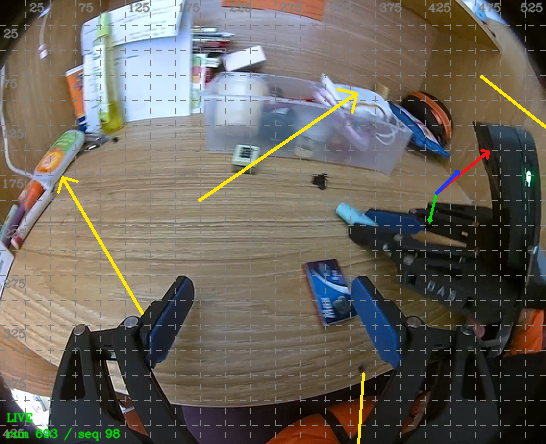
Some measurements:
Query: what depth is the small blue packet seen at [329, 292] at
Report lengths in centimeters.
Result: about 13.6 cm
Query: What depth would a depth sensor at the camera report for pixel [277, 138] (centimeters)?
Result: about 22.5 cm
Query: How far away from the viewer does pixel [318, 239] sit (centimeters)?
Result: about 17.3 cm
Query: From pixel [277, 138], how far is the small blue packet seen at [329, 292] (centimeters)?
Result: about 17.1 cm
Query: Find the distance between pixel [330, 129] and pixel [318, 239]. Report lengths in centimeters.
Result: about 13.0 cm
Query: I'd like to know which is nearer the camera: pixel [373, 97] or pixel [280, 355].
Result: pixel [280, 355]
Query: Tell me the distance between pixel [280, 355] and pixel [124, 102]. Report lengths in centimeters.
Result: about 41.5 cm
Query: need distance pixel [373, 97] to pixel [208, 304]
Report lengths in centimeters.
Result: about 31.4 cm
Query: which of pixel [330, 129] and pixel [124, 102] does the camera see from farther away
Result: pixel [124, 102]
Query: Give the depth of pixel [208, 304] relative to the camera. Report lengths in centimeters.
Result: about 12.3 cm
